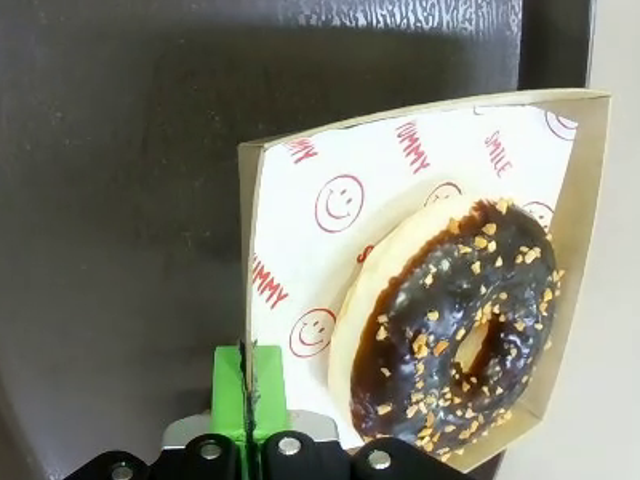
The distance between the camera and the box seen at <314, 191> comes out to 13.9cm.
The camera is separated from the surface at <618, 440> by 42.0cm.
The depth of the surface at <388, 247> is 15.1cm.
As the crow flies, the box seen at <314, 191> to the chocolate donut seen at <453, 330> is 5.9cm.
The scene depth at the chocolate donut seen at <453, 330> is 16.2cm.
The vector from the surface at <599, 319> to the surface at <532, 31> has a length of 19.4cm.
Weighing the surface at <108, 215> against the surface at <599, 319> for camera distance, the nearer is the surface at <108, 215>.
